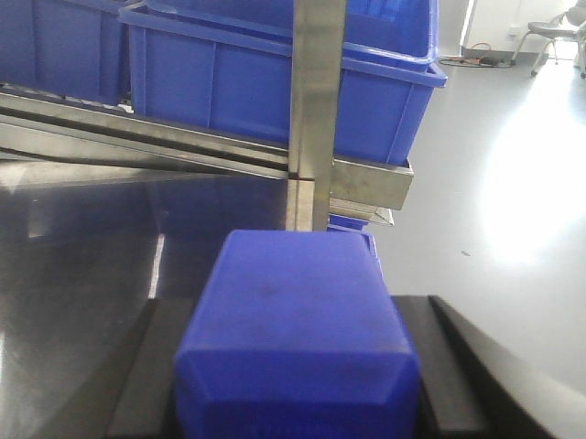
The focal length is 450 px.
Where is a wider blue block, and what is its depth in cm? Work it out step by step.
Pixel: (296, 349)
Edges: (185, 335), (406, 335)
Size in the image = 406 − 185 = 221 px
Actual size ≈ 3.8 cm
Depth = focal length × actual size / size in the image = 450 × 3.8 / 221 = 7.7 cm
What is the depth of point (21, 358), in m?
0.360
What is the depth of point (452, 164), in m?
2.489
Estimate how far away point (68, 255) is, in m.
0.482
